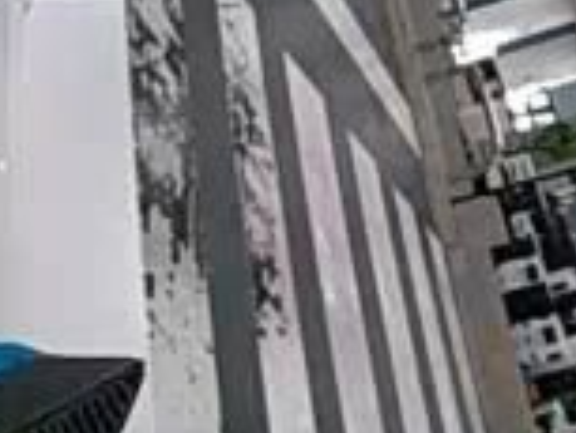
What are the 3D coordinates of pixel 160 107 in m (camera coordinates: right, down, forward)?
(-0.384, -0.342, 2.618)

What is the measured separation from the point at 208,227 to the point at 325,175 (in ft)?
4.96

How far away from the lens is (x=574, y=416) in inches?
351.28

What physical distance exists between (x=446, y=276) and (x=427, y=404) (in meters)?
1.95

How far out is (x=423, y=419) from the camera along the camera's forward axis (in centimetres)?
457.2

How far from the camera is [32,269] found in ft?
1.89

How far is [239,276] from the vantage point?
2.80m

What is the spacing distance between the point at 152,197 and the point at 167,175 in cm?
14.4

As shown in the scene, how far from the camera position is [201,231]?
2.63 meters

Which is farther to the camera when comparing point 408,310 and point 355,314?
point 408,310

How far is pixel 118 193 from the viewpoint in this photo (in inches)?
27.88

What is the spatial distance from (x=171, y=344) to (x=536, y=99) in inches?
243.30

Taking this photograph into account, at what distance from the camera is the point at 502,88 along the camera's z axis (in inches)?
298.93

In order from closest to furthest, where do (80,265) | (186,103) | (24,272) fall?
1. (24,272)
2. (80,265)
3. (186,103)

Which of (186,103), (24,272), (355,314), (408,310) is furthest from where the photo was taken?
(408,310)

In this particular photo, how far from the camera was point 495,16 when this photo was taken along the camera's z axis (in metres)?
7.54

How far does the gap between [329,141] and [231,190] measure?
4.863ft

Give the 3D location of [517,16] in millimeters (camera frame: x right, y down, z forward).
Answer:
(2186, -1902, 7479)

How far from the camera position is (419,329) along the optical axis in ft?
16.66

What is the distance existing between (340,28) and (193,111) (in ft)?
9.46

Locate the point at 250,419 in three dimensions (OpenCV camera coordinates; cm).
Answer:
(-10.2, 61.7, 258.1)

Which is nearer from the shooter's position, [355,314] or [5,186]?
[5,186]

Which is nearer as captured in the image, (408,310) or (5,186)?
(5,186)
